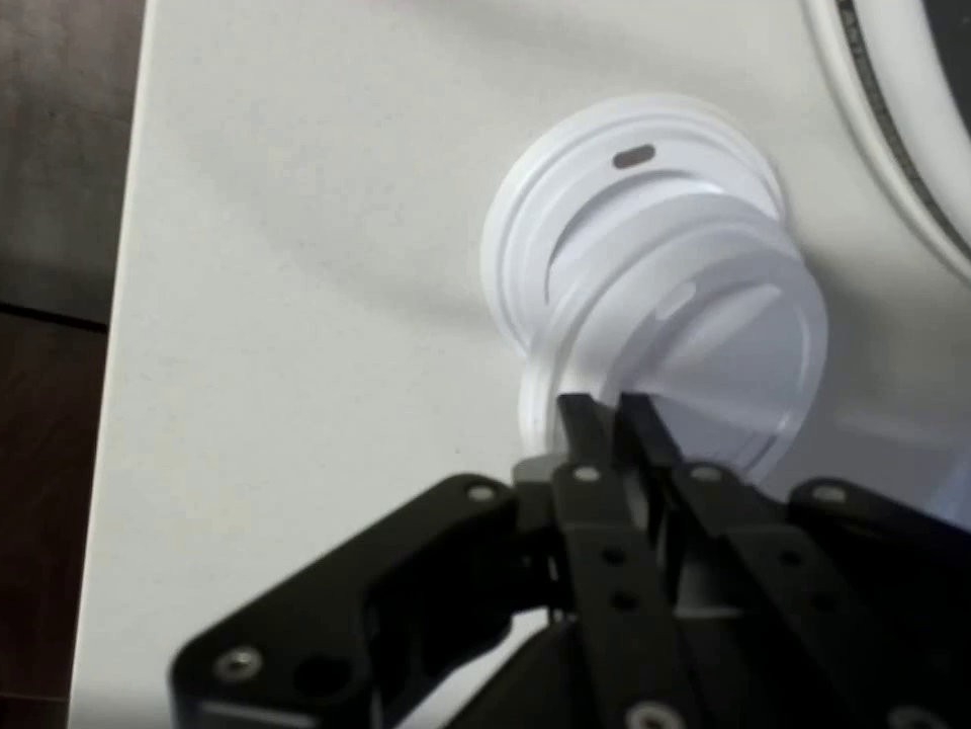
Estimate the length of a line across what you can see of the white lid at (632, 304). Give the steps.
Real span ~ 7.7 cm
Opposite edges: (510, 337), (803, 259)
Span in the image = sqrt((803 - 510)**2 + (337 - 259)**2) = 303 px
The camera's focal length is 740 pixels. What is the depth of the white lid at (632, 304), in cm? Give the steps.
Distance = focal length * real span / span in the image = 740 * 7.7 / 303 = 18.8 cm
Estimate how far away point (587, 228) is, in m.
0.185
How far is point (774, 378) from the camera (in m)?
0.180
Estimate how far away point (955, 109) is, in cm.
18.3
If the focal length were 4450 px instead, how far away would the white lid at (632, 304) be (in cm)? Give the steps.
Distance = focal length * real span / span in the image = 4450 * 7.7 / 303 = 113.1 cm
